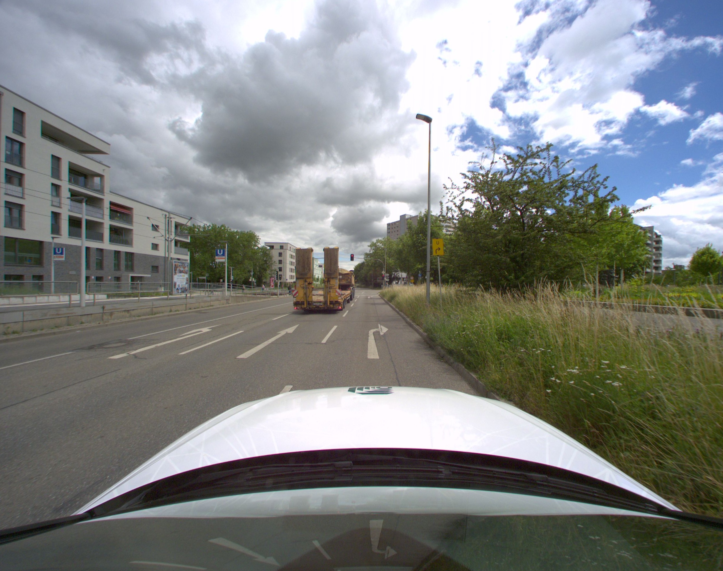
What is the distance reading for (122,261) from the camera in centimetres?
3573

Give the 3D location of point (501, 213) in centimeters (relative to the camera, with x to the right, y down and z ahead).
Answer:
(485, -250, 970)

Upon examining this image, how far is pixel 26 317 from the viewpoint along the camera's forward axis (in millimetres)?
8253

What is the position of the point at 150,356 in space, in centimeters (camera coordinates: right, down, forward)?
(-483, 160, 604)

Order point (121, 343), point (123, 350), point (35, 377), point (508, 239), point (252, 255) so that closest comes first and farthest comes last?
1. point (35, 377)
2. point (123, 350)
3. point (121, 343)
4. point (508, 239)
5. point (252, 255)

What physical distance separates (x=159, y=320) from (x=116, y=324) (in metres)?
1.69

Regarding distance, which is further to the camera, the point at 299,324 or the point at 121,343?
the point at 299,324

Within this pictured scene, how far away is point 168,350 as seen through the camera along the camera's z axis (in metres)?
6.46

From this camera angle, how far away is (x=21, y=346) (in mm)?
7219

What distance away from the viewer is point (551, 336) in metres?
2.99

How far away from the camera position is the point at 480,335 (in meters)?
4.52

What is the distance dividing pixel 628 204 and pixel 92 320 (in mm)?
32287

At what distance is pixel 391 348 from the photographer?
6553mm

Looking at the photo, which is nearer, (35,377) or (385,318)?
(35,377)

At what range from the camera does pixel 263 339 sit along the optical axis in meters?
7.69

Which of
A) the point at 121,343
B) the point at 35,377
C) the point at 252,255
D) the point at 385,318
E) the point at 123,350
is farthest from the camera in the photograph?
the point at 252,255

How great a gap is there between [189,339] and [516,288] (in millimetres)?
10916

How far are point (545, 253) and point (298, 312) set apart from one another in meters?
12.2

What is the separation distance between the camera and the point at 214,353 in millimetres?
6205

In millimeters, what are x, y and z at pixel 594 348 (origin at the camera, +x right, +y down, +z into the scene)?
(2425, 681, 2874)

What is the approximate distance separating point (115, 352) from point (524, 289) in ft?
41.4

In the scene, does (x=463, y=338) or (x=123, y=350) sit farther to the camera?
(x=123, y=350)

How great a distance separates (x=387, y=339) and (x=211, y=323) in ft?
25.5
